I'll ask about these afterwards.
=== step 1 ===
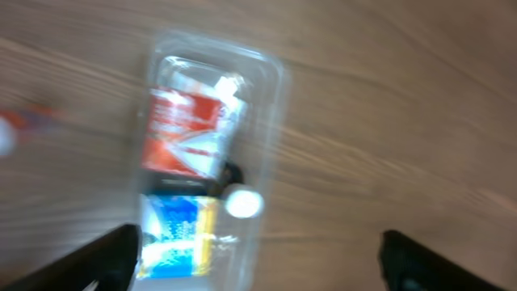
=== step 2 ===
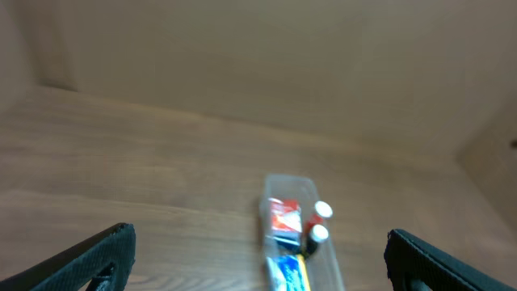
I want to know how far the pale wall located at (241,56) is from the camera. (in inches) Around 30.1 inches
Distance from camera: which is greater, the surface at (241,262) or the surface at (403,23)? The surface at (403,23)
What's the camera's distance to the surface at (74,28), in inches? Around 26.6 inches
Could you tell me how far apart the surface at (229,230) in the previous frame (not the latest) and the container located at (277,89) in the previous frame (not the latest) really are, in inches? Around 8.8 inches
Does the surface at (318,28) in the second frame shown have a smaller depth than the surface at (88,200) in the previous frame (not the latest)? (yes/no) No
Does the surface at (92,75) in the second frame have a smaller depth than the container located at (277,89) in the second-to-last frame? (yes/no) No
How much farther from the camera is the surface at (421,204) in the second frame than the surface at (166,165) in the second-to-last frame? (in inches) 23.3 inches
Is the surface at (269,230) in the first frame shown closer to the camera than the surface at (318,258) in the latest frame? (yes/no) Yes
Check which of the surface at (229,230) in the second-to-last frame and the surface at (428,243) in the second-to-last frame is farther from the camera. The surface at (428,243) in the second-to-last frame
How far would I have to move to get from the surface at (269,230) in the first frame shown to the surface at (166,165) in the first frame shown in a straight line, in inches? Around 8.4 inches
